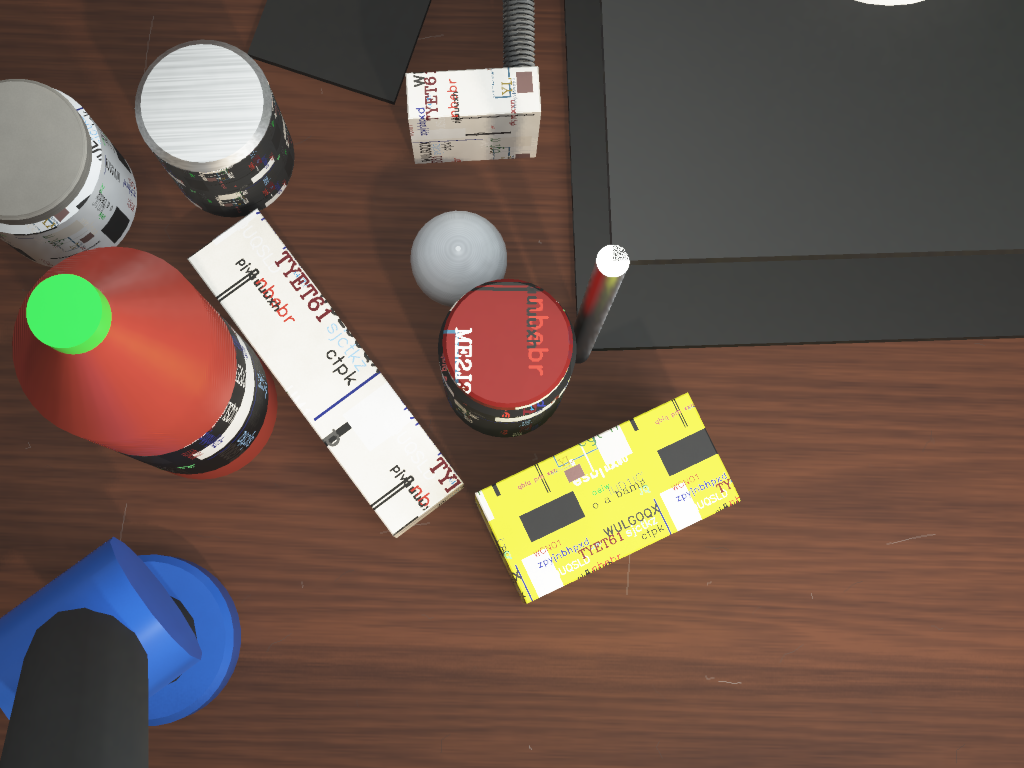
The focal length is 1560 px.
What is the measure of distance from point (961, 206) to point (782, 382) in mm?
261

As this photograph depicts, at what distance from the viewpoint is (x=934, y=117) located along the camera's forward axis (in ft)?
2.277

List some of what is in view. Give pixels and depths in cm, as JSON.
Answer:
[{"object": "ball", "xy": [457, 255], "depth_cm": 88.5}, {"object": "jar", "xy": [506, 357], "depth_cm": 80.2}]

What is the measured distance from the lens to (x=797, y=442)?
0.931 metres

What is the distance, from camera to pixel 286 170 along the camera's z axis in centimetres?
92.4

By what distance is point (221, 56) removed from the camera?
842 millimetres

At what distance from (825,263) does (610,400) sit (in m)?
0.153

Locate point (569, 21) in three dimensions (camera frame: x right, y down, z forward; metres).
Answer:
(0.035, -0.222, 0.953)

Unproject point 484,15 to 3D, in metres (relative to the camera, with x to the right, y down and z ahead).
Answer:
(-0.017, -0.228, 0.963)

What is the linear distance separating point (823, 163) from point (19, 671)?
1.404 feet

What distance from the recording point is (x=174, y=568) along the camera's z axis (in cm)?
87.9

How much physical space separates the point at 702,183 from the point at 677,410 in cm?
18.9

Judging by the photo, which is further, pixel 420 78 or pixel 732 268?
pixel 732 268

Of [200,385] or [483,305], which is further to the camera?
[483,305]

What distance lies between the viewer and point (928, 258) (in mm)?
937

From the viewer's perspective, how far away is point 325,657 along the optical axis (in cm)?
90.9

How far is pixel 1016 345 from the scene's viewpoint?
94.1cm

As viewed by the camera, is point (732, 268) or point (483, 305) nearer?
point (483, 305)
